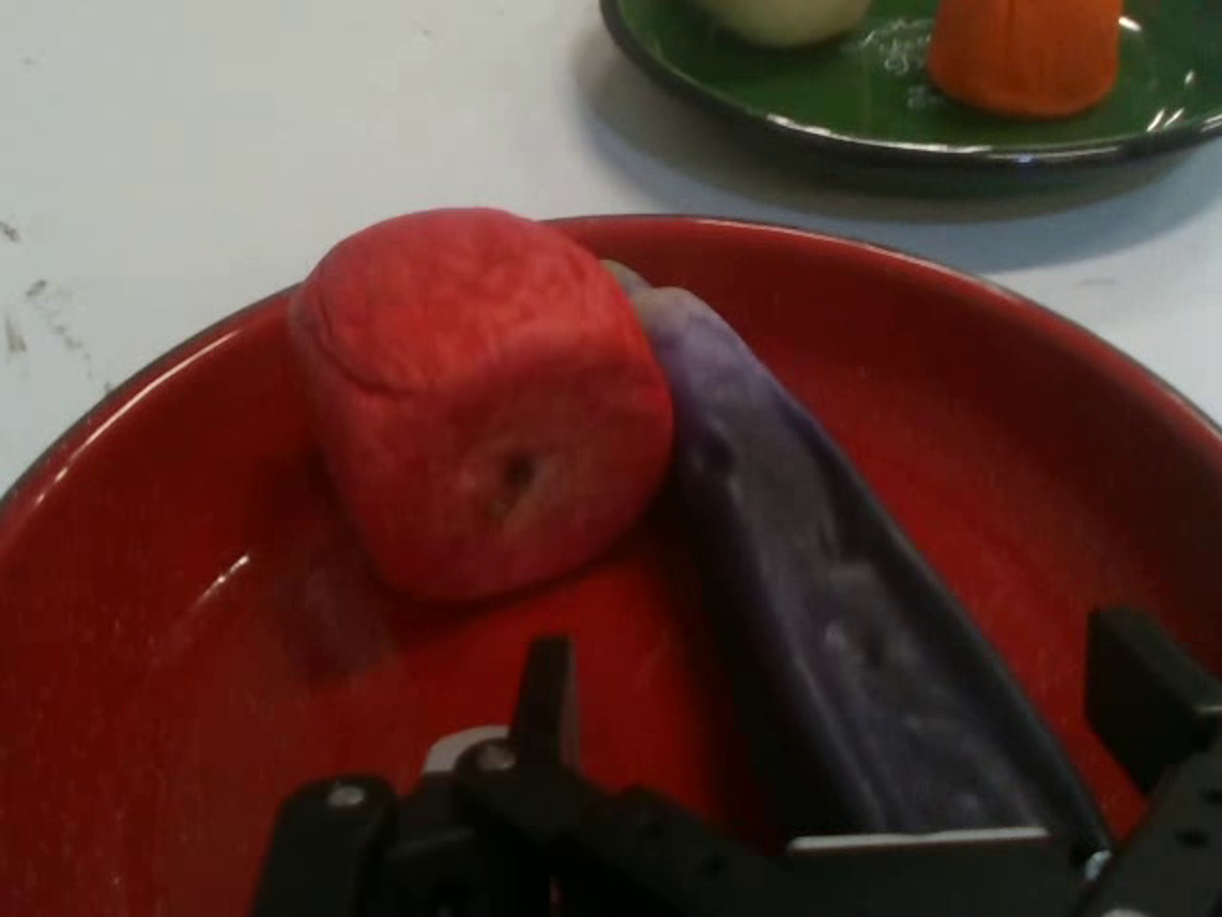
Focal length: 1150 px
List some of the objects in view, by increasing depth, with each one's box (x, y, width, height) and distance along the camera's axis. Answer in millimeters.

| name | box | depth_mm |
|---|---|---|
| purple eggplant | [613, 266, 498, 590] | 184 |
| red toy apple | [290, 210, 382, 390] | 206 |
| red plate | [0, 218, 1222, 699] | 229 |
| orange toy carrot | [930, 0, 193, 118] | 358 |
| green plate | [601, 0, 621, 191] | 382 |

